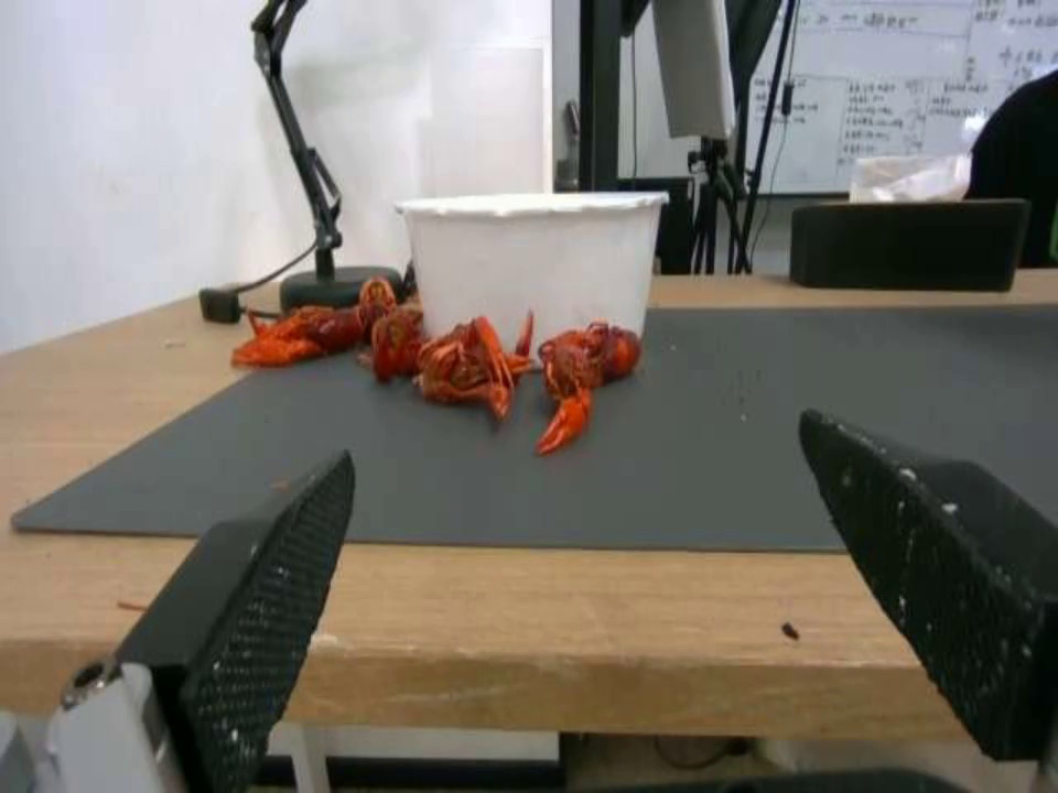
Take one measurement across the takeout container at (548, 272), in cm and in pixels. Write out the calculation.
Physical size ≈ 17.8 cm
Opposite edges: (417, 275), (650, 271)
Apparent size = √((650 - 417)² + (275 - 271)²) = 233 px
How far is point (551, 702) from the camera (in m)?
0.164
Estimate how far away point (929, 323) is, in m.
0.491
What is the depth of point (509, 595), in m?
0.185
